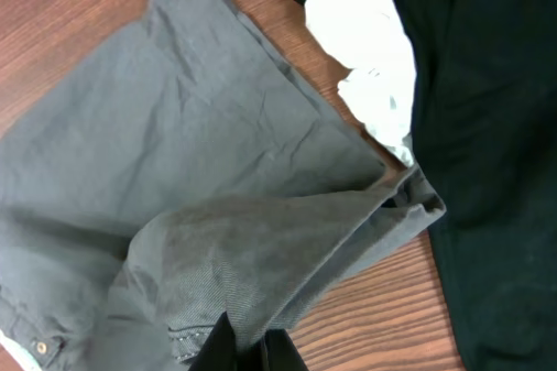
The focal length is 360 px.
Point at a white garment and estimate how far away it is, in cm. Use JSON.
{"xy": [355, 26], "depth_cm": 28.7}
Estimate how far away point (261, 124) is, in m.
0.35
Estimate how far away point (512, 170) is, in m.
0.30
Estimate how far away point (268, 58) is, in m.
0.33
